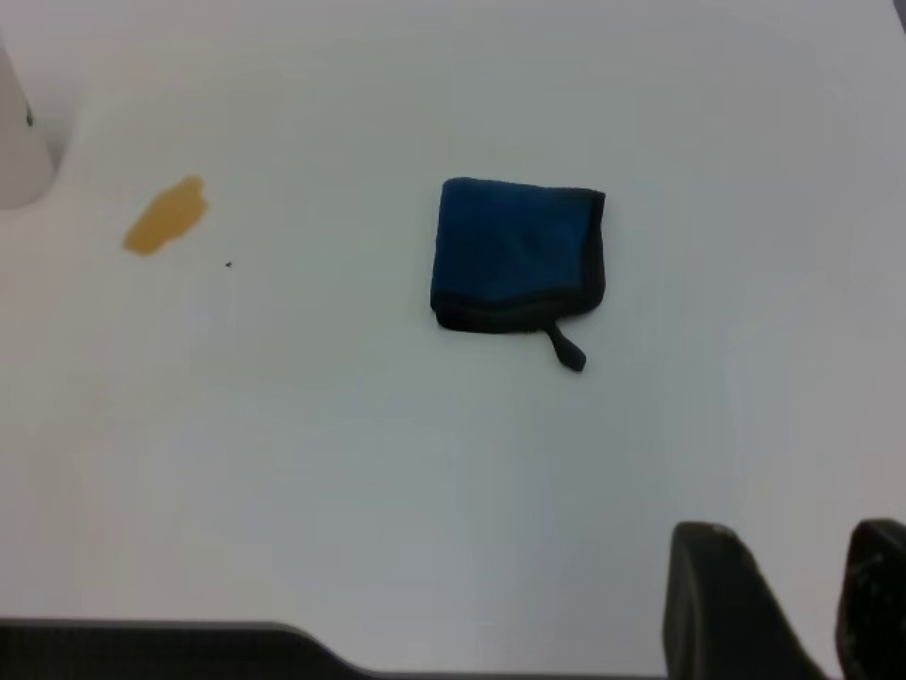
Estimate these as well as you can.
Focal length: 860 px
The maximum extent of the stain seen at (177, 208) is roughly 7.3 centimeters.
